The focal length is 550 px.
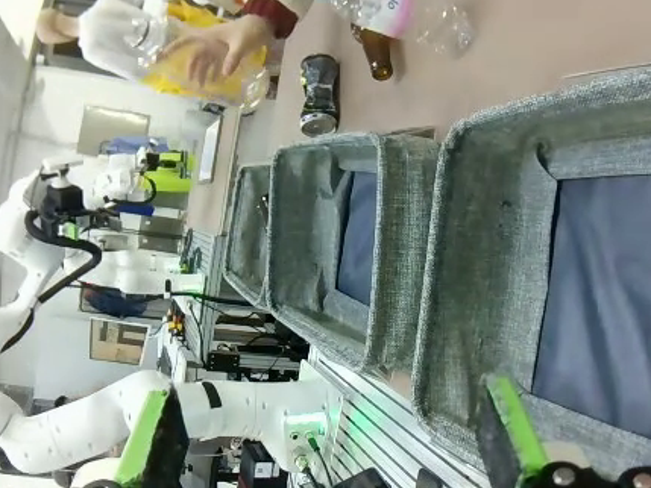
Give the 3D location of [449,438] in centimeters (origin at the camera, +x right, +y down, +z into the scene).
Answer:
(8.5, 13.3, 35.5)

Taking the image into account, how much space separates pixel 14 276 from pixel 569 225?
6015 mm

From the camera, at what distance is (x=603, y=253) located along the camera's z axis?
0.336 metres

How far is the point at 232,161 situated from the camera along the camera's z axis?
2405mm

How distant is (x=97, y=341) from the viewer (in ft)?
11.279

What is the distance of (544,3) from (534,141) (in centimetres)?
13.8

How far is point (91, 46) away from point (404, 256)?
219.8 cm

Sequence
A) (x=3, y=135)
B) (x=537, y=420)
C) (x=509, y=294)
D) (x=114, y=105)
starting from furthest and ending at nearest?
1. (x=114, y=105)
2. (x=3, y=135)
3. (x=509, y=294)
4. (x=537, y=420)

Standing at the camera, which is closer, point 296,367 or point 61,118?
point 296,367

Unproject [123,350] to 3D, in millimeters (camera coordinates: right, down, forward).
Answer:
(-1354, 717, 3490)

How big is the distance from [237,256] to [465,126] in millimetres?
747

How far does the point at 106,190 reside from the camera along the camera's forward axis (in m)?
1.019

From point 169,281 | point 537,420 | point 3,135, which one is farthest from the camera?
point 3,135

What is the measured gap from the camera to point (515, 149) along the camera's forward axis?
397 mm

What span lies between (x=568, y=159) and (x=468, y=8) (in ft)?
0.811

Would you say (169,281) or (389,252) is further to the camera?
(169,281)

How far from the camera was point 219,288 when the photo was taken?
2482 mm

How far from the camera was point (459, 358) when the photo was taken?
0.400m

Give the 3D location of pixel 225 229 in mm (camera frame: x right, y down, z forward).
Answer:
(-442, -64, 2407)

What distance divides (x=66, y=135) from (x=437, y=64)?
5.429 m

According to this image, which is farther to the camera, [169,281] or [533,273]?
[169,281]

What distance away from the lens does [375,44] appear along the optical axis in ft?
2.133

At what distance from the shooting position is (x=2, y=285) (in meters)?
5.206
